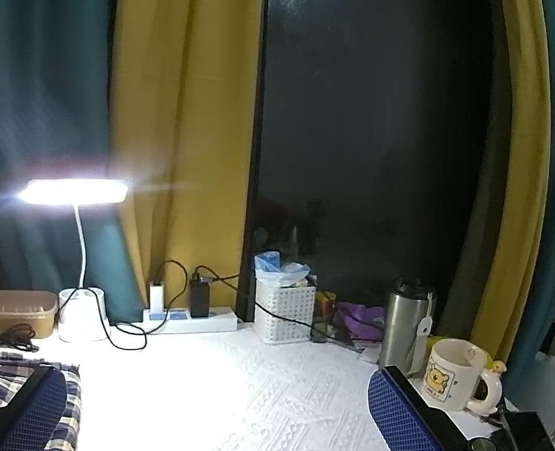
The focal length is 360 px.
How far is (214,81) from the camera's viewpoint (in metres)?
0.601

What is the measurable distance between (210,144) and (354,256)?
1.323 ft

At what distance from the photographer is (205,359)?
22.76 inches

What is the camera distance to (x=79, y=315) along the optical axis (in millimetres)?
594

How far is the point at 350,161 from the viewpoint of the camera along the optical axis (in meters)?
0.784

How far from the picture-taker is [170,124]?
62.3 centimetres

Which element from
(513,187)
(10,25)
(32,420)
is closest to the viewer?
(32,420)

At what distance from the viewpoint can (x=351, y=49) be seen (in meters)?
0.753

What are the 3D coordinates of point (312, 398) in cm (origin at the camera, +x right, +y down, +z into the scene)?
(6.0, 25.4, 49.6)

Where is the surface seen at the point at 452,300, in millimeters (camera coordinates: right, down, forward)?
(462, 180, 854)

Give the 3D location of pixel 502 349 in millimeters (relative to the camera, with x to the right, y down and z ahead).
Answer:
(582, 285, 751)

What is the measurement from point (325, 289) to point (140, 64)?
0.591m

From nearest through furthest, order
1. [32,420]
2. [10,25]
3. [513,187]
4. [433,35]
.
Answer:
[32,420] < [10,25] < [513,187] < [433,35]

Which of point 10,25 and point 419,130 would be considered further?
point 419,130

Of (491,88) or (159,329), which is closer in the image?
(159,329)

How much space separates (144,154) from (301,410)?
480 millimetres

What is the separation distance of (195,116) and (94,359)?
1.505 feet

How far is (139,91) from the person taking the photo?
20.86 inches

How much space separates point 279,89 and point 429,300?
0.485 m

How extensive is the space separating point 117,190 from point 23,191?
0.146m

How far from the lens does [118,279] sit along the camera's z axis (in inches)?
24.71

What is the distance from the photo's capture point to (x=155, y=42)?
1.751 ft

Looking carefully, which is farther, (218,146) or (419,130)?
(419,130)
